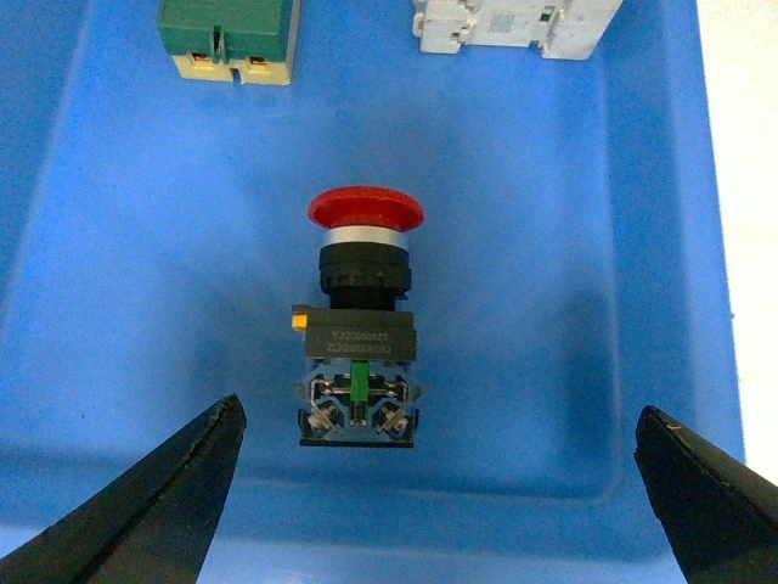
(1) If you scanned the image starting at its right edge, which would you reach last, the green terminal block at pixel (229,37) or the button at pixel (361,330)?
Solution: the green terminal block
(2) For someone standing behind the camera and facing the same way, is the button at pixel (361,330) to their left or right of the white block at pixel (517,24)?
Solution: left
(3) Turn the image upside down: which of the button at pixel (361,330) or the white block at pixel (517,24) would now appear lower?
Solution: the white block
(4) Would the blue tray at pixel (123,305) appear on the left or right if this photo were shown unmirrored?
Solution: left
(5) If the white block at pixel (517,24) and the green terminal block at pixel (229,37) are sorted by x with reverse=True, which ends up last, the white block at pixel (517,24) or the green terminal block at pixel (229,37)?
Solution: the green terminal block
